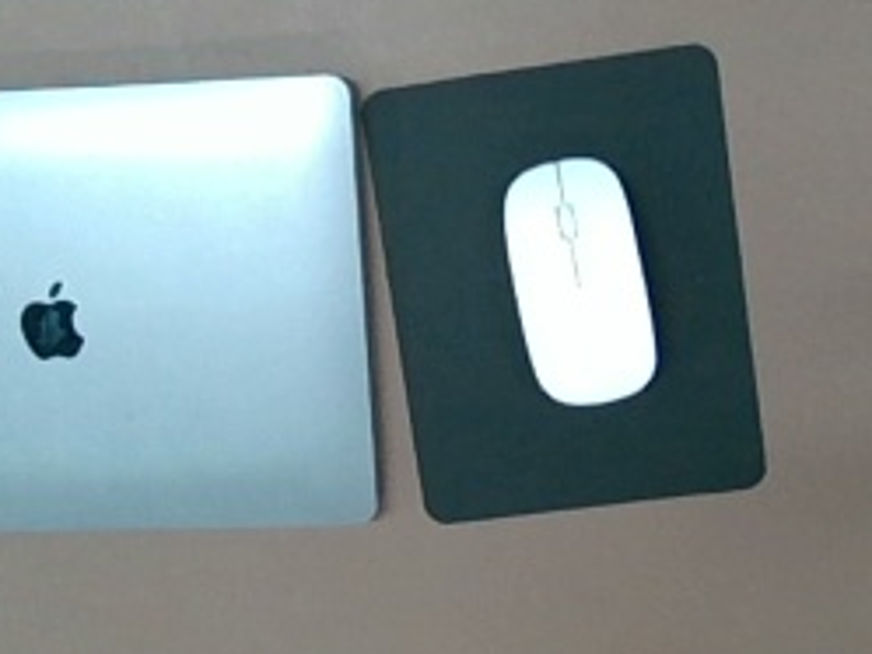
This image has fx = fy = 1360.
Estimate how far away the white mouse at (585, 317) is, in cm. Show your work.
Actual span ≈ 11.2 cm
Edges: (555, 163), (603, 404)
Span in the image = √((603 - 555)² + (404 - 163)²) = 246 px
Distance from the camera = focal length · actual span / span in the image = 1360 · 11.2 / 246 = 61.9 cm
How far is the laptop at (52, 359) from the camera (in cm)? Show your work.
Actual span ≈ 21.1 cm
Edges: (38, 93), (61, 530)
Span in the image = √((61 - 38)² + (530 - 93)²) = 438 px
Distance from the camera = focal length · actual span / span in the image = 1360 · 21.1 / 438 = 65.5 cm
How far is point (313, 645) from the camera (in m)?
0.669
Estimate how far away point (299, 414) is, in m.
0.644
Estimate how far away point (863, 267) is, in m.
0.626
